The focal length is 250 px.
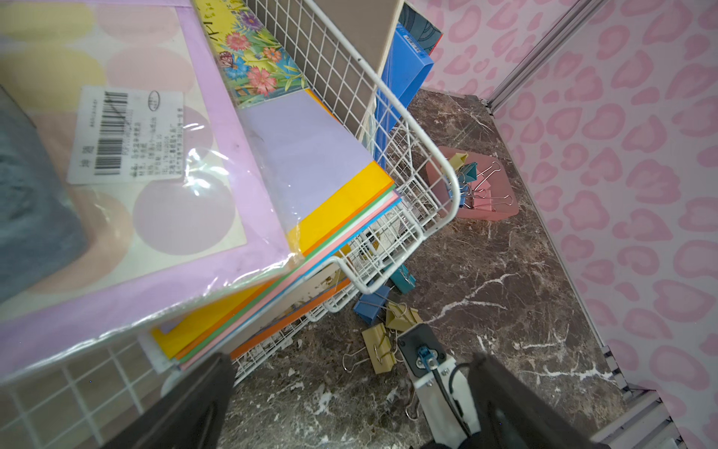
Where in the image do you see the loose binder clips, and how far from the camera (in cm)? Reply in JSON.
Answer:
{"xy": [379, 350], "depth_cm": 32.5}

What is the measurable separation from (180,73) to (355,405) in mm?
341

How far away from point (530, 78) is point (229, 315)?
2.901ft

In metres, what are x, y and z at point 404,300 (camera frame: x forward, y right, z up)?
(0.381, 0.081, -0.109)

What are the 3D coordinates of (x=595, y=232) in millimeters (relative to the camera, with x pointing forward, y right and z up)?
(578, 566, -18)

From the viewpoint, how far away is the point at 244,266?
0.108 metres

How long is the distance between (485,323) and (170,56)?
0.490 meters

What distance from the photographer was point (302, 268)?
0.132 meters

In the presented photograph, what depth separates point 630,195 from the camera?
525 mm

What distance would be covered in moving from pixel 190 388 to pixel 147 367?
0.144ft

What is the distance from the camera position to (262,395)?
0.275 meters

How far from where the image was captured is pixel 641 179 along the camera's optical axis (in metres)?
0.508

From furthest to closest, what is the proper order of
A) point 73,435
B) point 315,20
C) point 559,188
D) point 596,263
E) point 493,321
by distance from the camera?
point 559,188, point 596,263, point 493,321, point 315,20, point 73,435

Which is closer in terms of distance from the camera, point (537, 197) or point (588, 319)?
point (588, 319)

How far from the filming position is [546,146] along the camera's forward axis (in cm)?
66.2

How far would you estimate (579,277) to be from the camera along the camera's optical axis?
0.608 meters

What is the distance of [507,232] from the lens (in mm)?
529

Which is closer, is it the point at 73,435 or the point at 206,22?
the point at 73,435
